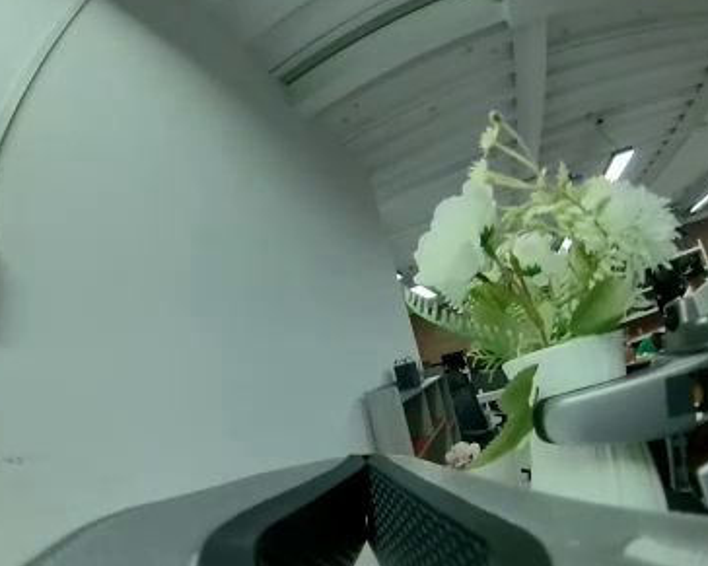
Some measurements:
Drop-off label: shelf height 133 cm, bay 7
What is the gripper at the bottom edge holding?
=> Nothing that can be seen
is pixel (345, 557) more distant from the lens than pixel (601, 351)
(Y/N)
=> N
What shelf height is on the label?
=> 133 cm
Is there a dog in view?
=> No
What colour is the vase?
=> White
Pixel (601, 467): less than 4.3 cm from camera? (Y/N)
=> N
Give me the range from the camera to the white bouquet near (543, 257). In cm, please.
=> 13.8
